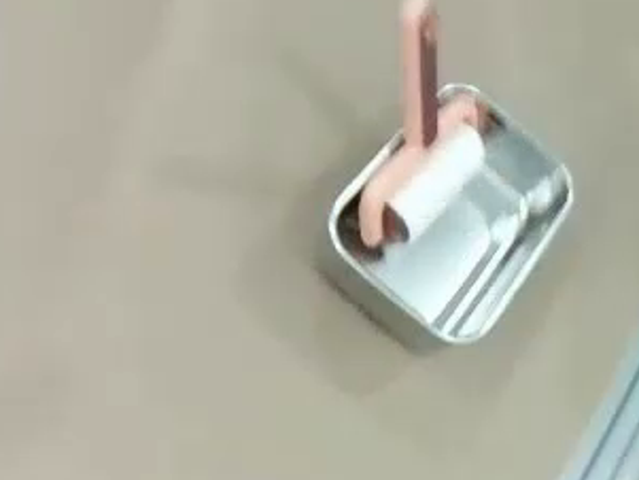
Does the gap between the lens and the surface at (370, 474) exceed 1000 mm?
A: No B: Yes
A
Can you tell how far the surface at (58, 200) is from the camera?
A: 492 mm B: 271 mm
A
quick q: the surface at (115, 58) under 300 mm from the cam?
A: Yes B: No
B
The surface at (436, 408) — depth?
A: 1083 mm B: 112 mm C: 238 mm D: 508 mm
D
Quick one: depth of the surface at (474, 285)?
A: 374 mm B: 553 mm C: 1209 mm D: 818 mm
B
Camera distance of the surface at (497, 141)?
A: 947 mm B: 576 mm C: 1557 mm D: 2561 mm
B
